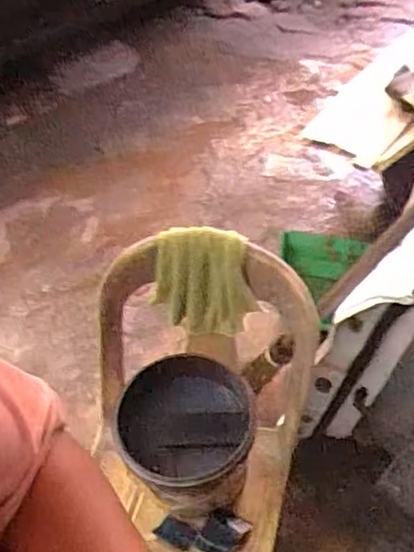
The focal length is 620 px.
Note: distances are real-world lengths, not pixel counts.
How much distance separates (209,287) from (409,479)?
1.695ft

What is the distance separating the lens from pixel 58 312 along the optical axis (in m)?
1.949

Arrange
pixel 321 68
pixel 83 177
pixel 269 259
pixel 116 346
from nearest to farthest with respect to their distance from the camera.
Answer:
pixel 269 259
pixel 116 346
pixel 83 177
pixel 321 68

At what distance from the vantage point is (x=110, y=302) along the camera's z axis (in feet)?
3.529

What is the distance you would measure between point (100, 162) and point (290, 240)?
0.825m

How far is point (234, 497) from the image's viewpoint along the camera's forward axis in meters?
1.105

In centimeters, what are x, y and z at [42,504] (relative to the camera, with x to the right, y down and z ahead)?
(-10.1, 14.0, 37.7)

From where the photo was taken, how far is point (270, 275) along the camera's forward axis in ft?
3.296

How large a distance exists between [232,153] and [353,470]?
1.320 m

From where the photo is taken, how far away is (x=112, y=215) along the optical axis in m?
2.252

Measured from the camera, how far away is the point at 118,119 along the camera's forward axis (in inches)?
107.71

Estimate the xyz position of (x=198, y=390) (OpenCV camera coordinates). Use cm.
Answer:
(-1.5, 20.0, 107.4)

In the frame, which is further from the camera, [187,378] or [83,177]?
[83,177]

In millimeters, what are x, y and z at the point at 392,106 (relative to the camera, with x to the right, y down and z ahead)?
(550, -499, 1868)

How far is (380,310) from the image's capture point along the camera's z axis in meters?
1.005

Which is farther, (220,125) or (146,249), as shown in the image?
(220,125)

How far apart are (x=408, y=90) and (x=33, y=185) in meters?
1.397

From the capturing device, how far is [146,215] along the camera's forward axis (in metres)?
2.230

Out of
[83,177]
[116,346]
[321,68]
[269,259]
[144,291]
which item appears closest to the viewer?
[269,259]

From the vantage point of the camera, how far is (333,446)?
148.3cm

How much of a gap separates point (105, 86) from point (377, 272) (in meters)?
2.096

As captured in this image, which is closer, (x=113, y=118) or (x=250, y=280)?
(x=250, y=280)

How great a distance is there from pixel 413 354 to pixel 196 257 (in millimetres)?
836
